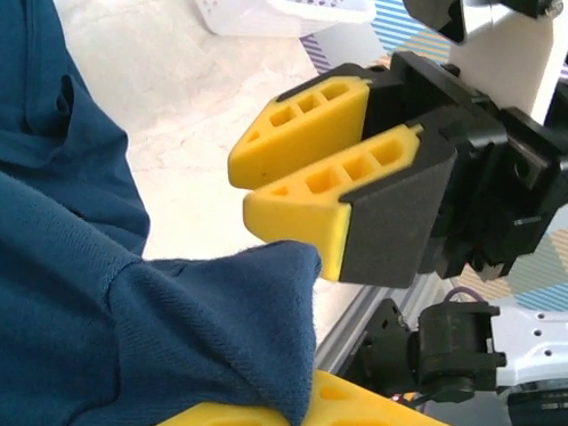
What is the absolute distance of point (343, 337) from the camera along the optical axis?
0.489 m

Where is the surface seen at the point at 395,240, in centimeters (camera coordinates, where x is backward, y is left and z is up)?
(-15.0, -3.7, -0.9)

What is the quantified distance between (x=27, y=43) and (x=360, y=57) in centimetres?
48.6

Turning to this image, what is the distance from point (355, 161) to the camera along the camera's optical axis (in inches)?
5.84

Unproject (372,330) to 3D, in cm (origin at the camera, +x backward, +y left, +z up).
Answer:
(-52.2, -10.4, -13.9)

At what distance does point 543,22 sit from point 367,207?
79mm

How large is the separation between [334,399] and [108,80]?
374mm

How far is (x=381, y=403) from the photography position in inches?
2.88

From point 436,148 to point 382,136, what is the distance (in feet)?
0.062

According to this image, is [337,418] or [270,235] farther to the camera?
[270,235]

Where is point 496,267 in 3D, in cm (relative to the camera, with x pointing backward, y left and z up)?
(-16.7, -8.1, -2.1)

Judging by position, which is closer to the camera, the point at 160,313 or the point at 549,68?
the point at 160,313

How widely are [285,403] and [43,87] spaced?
32.8 centimetres

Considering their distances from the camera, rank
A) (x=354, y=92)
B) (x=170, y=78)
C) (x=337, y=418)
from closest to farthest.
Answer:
(x=337, y=418)
(x=354, y=92)
(x=170, y=78)

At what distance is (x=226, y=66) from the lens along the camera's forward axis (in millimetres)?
505

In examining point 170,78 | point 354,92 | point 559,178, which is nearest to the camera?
point 559,178

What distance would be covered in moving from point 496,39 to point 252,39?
447 mm

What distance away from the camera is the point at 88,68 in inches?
14.68

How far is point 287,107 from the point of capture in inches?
7.16

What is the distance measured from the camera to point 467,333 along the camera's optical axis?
0.403 meters

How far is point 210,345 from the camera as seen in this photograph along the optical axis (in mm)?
81

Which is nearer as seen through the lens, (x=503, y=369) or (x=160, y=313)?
(x=160, y=313)

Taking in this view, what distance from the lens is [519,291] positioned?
706 millimetres
